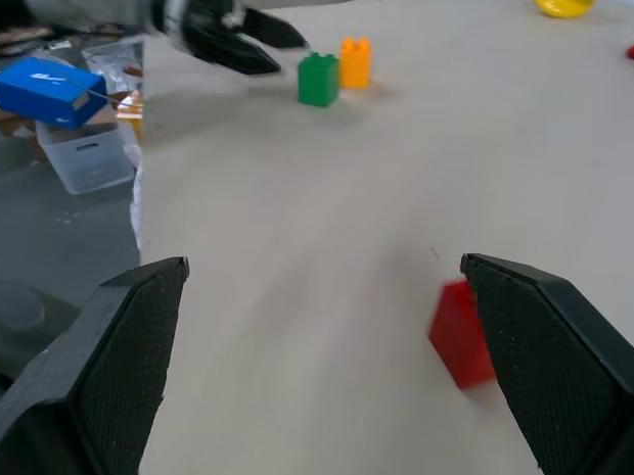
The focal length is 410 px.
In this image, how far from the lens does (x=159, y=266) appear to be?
3.47 inches

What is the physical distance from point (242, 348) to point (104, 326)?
129 millimetres

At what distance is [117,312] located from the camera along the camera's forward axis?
6.8 centimetres

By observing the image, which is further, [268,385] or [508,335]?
[268,385]

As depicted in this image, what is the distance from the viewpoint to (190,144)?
1.084 feet

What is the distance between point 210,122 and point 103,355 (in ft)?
1.08

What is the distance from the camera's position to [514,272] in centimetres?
8.3

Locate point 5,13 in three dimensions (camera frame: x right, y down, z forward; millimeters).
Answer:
(-264, -190, 334)

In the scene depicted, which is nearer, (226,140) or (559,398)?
(559,398)

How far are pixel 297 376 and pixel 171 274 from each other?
0.341 feet

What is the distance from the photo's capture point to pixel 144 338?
74 millimetres

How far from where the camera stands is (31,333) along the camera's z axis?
1.215 feet

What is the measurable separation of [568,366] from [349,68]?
38.5 cm

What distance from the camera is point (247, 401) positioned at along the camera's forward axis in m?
0.17

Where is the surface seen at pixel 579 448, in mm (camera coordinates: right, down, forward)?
(41, 33, 63)

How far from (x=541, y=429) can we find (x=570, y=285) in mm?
26

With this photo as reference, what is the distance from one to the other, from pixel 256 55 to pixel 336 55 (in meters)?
0.16

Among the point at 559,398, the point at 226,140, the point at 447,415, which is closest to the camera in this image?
the point at 559,398

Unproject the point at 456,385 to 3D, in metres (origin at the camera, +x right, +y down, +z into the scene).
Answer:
(0.059, 0.062, 0.171)

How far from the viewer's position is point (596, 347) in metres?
0.06

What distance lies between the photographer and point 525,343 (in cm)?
7.7

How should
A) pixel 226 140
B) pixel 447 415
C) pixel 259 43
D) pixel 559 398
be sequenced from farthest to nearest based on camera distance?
pixel 259 43, pixel 226 140, pixel 447 415, pixel 559 398

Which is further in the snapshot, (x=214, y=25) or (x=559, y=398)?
(x=214, y=25)
